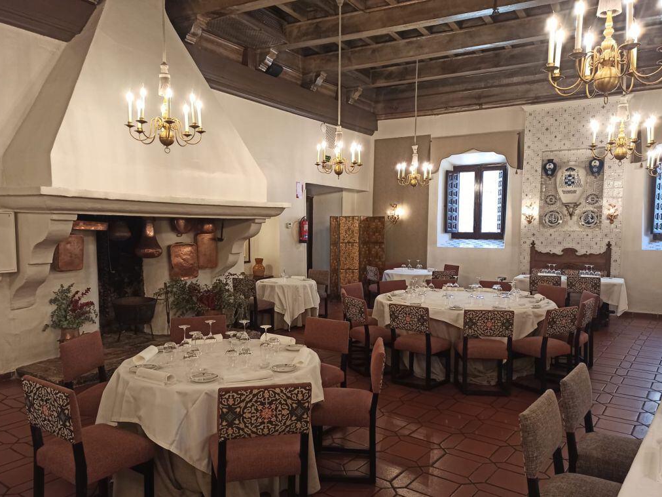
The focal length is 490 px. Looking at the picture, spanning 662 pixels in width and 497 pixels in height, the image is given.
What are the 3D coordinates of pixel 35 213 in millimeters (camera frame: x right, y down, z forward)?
(-2978, -354, 4951)

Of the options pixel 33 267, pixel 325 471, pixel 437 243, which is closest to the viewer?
pixel 325 471

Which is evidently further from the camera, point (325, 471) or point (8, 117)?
point (8, 117)

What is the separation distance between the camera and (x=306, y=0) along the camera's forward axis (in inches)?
295

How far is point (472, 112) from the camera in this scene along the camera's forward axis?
36.6 feet

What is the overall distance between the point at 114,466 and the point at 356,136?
9.87 metres

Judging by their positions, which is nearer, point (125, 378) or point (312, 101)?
point (125, 378)

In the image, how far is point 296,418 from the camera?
271 cm

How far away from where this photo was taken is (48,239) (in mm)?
4995

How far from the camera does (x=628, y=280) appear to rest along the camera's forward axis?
9.74 meters

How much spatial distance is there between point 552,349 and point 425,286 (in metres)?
2.21

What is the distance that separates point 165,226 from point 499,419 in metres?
4.86

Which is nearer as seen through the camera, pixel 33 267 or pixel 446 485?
pixel 446 485

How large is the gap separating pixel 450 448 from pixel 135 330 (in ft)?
15.2

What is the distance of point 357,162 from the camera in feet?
19.5

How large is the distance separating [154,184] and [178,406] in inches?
140

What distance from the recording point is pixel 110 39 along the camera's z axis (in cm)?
539

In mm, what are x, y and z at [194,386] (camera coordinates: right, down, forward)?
(-832, 837, 2996)

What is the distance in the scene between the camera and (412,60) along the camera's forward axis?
9199 millimetres

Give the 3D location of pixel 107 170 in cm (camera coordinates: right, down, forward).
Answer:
(-240, -84, 527)

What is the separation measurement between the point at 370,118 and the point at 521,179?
3.81 meters

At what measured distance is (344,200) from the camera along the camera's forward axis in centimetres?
1200

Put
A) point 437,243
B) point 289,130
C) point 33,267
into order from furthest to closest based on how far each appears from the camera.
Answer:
point 437,243 → point 289,130 → point 33,267
